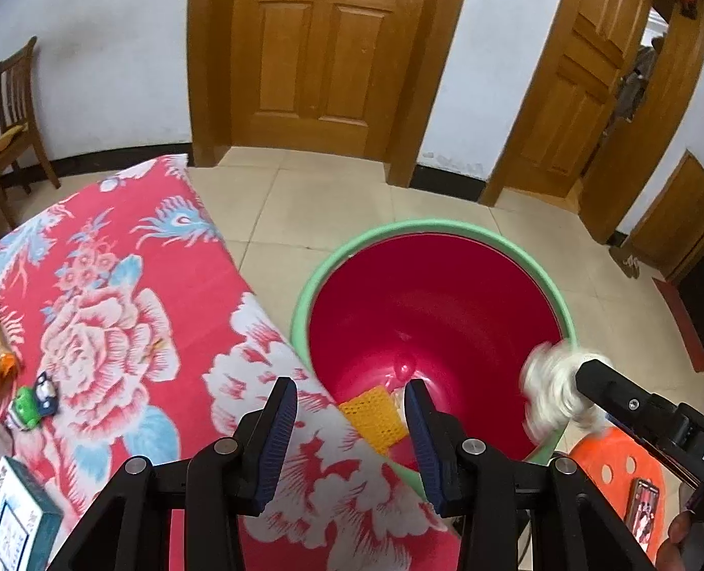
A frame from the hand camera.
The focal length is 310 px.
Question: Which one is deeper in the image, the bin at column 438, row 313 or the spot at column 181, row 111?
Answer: spot at column 181, row 111

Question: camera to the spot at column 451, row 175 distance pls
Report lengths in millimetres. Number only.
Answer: 1293

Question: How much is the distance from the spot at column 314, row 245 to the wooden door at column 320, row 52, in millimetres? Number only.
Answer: 862

